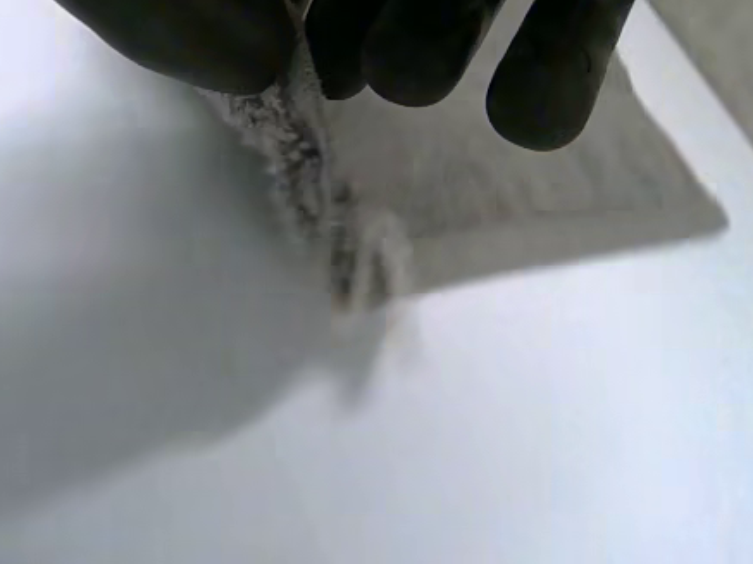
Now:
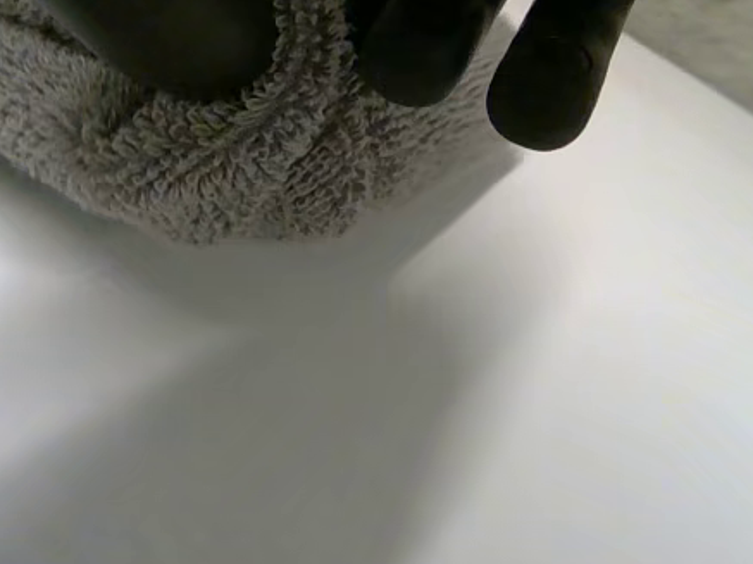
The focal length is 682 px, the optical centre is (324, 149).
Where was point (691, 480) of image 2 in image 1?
[561, 490]
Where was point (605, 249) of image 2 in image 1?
[576, 271]
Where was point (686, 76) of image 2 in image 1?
[733, 128]
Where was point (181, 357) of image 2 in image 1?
[169, 252]
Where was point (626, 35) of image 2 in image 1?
[693, 67]
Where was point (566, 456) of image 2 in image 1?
[461, 435]
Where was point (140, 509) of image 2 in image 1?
[99, 363]
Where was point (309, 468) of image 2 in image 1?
[244, 375]
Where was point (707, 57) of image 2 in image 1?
out of view
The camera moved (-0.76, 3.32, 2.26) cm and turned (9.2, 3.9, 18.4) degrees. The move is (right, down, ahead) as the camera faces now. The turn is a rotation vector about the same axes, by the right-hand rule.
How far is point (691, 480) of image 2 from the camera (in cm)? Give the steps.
Same point in image 1: (561, 490)
Lens distortion: small
Corrected for the turn = (561, 490) rotated by (-9.2, -3.9, -18.4) degrees = (647, 531)
Disparity in y = 531 − 480 = 51 px
Pixels from centre = 531 − 149 = 382 px
Depth = (focal length × move down − pixels from centre × move ahead) / disparity = (682 × 3.32 − 382 × 2.26) / 51 = (2264.24 − 863.32) / 51 = 1400.92 / 51 = 27.5 cm
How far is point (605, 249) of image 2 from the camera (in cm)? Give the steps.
Same point in image 1: (576, 271)
Lens distortion: small
Corrected for the turn = (576, 271) rotated by (-9.2, -3.9, -18.4) degrees = (575, 301)
Disparity in y = 301 − 249 = 52 px
Pixels from centre = 301 − 149 = 152 px
Depth = (focal length × move down − pixels from centre × move ahead) / disparity = (682 × 3.32 − 152 × 2.26) / 52 = (2264.24 − 343.52) / 52 = 1920.72 / 52 = 36.9 cm
